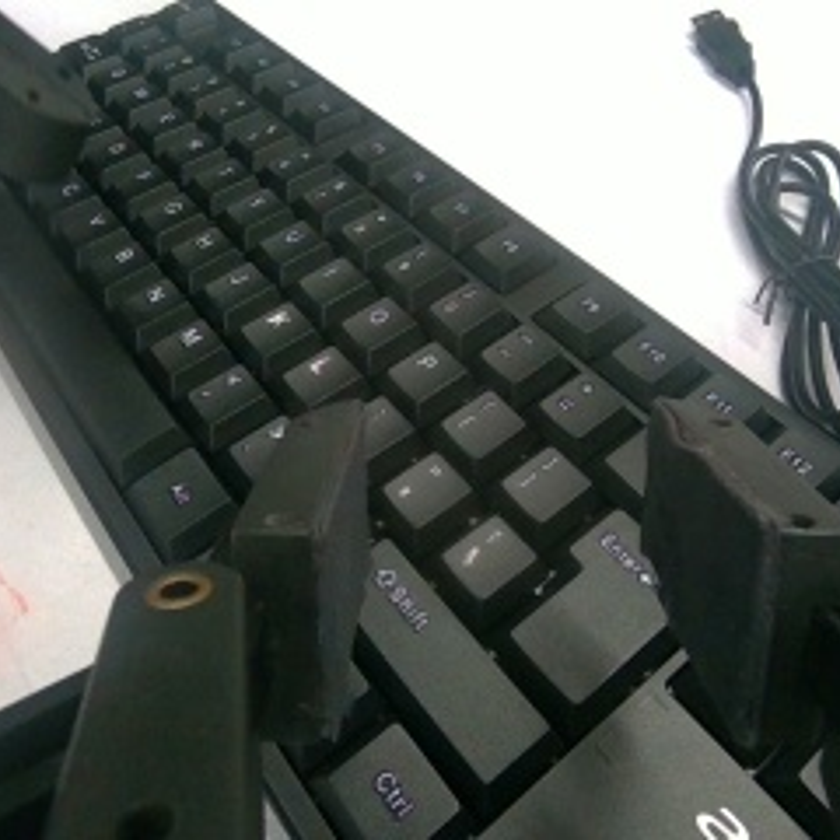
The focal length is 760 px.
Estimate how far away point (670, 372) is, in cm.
16.4
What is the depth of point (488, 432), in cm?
15.7
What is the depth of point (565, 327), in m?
0.175
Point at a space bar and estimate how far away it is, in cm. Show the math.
Location: (124, 418)
Edge pixels: (37, 348), (93, 311)
Apparent span = √((93 − 37)² + (348 − 311)²) = 67 px
Physical span ≈ 1.5 cm
Distance from the camera = focal length × physical span / apparent span = 760 × 1.5 / 67 = 17.0 cm
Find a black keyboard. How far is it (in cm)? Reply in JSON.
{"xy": [264, 271], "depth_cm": 19.7}
